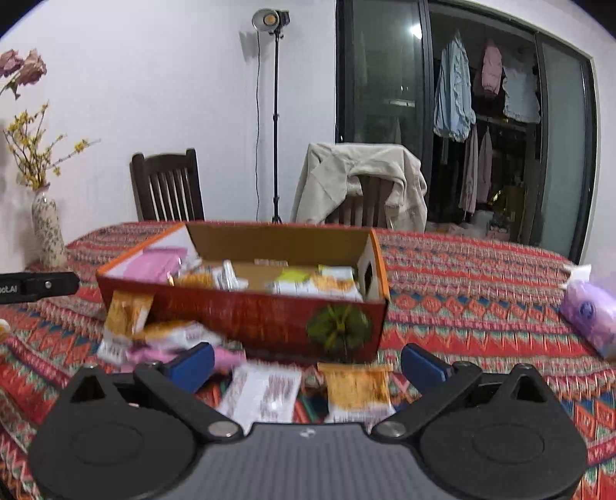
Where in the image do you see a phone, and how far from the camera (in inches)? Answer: I don't see the phone anywhere in the frame.
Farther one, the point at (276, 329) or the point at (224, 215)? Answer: the point at (224, 215)
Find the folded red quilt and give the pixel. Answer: No folded red quilt in view, so I can't say.
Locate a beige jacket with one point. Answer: (353, 155)
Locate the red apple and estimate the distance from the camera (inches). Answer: I can't see the red apple here.
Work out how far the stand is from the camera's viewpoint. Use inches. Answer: 64.0 inches
